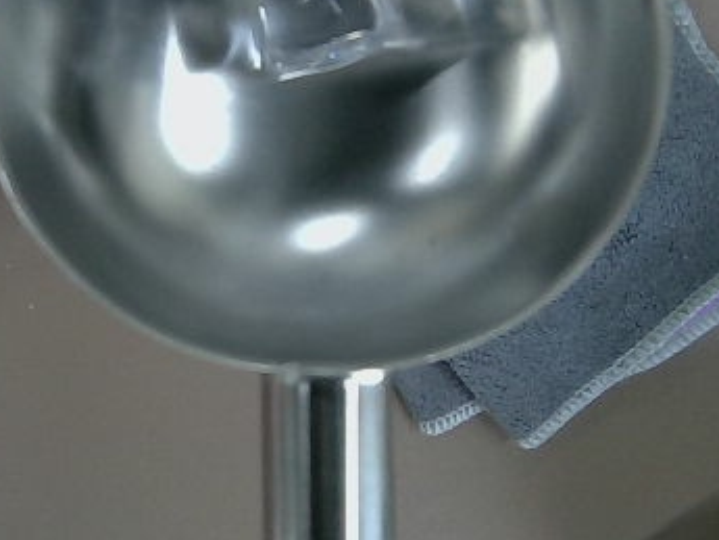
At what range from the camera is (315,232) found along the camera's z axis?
13.1 cm

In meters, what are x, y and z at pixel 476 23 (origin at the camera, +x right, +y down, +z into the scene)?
(0.016, -0.034, 0.136)

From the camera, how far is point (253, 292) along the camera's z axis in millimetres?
127

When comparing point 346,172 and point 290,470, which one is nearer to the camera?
point 290,470

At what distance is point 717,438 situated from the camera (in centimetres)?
34.7

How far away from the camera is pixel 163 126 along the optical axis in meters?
0.13

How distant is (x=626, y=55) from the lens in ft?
0.54

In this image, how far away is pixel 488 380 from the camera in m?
0.32

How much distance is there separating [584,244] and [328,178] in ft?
0.13

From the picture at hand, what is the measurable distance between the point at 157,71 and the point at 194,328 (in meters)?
0.04

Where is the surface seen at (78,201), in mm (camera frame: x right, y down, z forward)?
(-38, -9, 129)

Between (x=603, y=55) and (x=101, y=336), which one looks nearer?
(x=603, y=55)

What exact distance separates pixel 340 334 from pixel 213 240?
22mm

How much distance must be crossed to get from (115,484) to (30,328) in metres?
0.06

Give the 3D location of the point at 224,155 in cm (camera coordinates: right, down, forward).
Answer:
(-1.9, -1.6, 13.1)

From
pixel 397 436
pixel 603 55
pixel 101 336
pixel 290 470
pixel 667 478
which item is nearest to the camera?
pixel 290 470

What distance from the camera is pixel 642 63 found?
0.19 metres

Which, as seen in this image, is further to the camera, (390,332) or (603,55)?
(603,55)

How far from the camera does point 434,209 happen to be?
13.5 cm

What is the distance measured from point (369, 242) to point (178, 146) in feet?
0.10

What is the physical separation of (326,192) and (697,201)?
0.22m

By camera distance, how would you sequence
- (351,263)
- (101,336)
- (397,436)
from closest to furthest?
(351,263) < (101,336) < (397,436)

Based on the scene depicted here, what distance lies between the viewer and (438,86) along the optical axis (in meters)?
0.14
